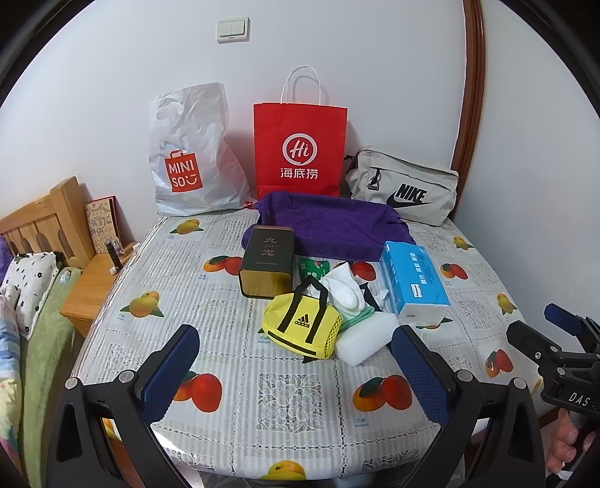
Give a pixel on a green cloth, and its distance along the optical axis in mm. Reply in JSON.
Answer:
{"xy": [359, 318], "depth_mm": 298}

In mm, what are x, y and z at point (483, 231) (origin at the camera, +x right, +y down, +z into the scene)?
(661, -102, 607)

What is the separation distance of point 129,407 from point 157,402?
16mm

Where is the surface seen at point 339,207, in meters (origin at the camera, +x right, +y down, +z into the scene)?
(0.117, -0.144, 0.597)

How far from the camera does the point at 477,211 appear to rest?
62.9cm

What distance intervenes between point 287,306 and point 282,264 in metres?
0.064

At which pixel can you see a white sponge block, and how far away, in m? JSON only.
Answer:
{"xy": [365, 337], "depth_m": 0.267}

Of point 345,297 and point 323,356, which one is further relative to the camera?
point 345,297

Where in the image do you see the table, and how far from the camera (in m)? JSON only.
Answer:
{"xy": [225, 308], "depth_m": 0.349}

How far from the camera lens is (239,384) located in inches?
9.98

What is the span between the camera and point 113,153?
1.793 feet

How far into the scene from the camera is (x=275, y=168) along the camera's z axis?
1.843ft

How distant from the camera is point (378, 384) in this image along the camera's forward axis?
259mm

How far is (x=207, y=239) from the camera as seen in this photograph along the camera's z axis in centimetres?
48.4

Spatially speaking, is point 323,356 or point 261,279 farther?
point 261,279

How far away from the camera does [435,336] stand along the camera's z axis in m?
0.312

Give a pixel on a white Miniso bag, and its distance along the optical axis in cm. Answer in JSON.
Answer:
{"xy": [191, 157], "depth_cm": 43.1}

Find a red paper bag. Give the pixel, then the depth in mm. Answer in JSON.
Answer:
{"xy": [300, 150], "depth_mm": 526}

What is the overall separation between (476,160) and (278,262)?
0.809 meters

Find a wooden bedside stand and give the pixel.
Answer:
(97, 277)

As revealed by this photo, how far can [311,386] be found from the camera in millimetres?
258

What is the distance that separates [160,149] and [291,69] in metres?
0.415
